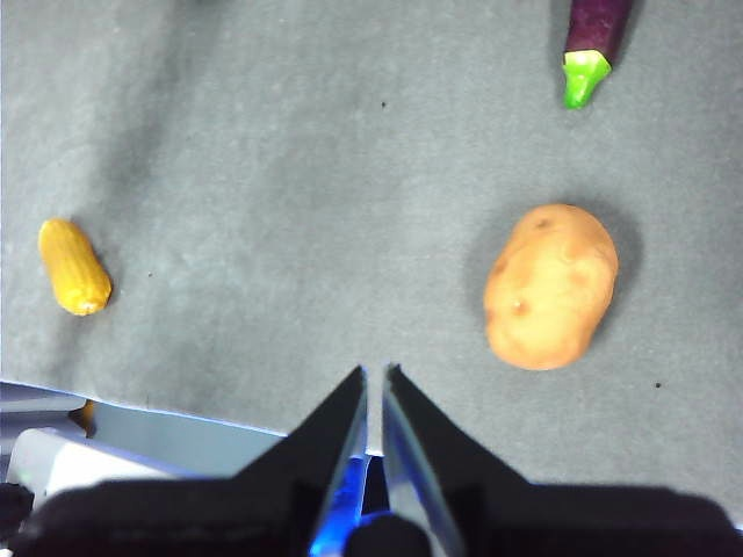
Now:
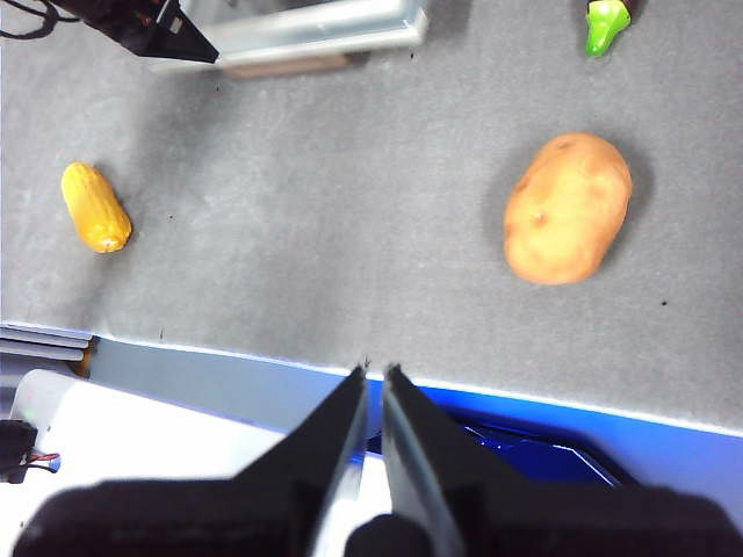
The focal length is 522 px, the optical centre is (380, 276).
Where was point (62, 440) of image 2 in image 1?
hidden
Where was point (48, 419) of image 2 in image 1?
[44, 483]
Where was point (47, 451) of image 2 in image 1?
hidden
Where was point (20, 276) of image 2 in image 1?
[8, 334]
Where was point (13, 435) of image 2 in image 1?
[11, 500]
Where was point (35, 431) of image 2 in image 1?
[32, 495]
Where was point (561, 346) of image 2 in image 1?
[552, 427]
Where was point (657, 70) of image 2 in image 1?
[642, 124]
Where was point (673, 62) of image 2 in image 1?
[660, 114]
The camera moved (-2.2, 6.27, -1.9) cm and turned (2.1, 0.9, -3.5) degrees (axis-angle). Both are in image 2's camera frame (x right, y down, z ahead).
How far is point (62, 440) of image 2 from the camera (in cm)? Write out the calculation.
In image 1: hidden, so can't triangulate
Depth by eye ~ 51.7 cm
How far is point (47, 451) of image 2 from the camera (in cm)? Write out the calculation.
In image 1: hidden, so can't triangulate
Depth by eye ~ 51.9 cm
